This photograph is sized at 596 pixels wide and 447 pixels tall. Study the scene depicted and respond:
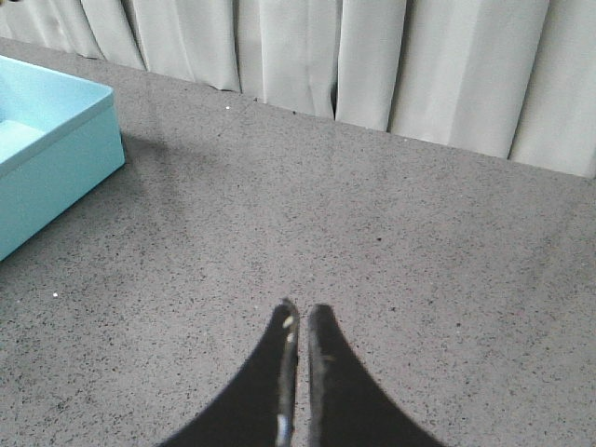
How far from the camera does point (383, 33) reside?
1.846 feet

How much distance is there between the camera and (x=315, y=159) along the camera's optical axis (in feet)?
1.985

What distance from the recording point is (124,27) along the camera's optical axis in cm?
72.1

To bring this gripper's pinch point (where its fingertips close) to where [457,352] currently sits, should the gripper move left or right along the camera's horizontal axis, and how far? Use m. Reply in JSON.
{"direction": "right", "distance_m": 0.137}

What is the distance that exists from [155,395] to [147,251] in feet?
0.529

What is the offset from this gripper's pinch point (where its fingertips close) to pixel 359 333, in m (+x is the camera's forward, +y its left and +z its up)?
(0.300, -0.053, -0.078)

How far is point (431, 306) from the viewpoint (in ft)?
1.443

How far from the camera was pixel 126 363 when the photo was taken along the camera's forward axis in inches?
15.50

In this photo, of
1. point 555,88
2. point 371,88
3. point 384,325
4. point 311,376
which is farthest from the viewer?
point 371,88

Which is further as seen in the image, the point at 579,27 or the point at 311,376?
the point at 579,27

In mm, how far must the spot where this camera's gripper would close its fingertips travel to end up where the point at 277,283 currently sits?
343

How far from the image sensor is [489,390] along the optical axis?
38.0 centimetres

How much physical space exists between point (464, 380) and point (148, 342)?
0.904 ft

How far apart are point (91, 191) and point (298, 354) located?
534 mm

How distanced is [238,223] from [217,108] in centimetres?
25.2

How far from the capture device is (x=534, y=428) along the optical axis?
1.176ft

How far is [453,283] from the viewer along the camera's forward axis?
459 millimetres

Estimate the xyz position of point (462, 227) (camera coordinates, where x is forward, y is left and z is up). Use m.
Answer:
(0.517, -0.182, -0.016)

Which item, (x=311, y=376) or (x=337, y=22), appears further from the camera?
(x=337, y=22)

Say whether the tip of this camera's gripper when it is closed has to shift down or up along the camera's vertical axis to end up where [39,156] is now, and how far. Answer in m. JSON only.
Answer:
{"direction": "up", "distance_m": 0.089}

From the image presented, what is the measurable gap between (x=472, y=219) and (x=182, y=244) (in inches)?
12.89

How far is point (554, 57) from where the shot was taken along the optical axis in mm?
523

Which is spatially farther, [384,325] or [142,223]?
[142,223]

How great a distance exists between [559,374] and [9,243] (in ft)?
1.754

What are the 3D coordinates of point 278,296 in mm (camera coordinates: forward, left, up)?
(446, 22, -81)

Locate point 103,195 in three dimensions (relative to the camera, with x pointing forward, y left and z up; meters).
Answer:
(0.550, 0.237, 0.023)

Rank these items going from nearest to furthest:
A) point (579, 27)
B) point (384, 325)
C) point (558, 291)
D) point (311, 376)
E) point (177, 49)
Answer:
1. point (311, 376)
2. point (384, 325)
3. point (558, 291)
4. point (579, 27)
5. point (177, 49)
